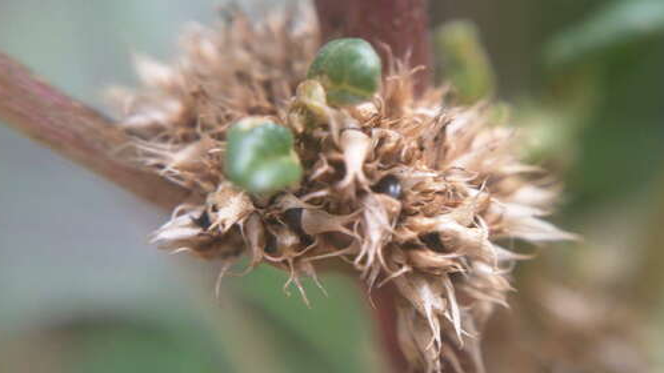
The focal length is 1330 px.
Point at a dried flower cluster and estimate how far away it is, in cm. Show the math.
Pixel: (350, 184)
Edges: (142, 76), (510, 268)
Apparent size = sqrt((510 - 142)**2 + (268 - 76)**2) = 415 px
Actual size ~ 1.7 cm
Distance = focal length * actual size / apparent size = 1330 * 1.7 / 415 = 5.4 cm
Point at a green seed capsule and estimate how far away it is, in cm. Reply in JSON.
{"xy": [262, 156], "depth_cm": 4.9}
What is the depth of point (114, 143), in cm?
5.6
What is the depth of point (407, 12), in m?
0.059
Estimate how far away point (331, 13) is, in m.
0.059
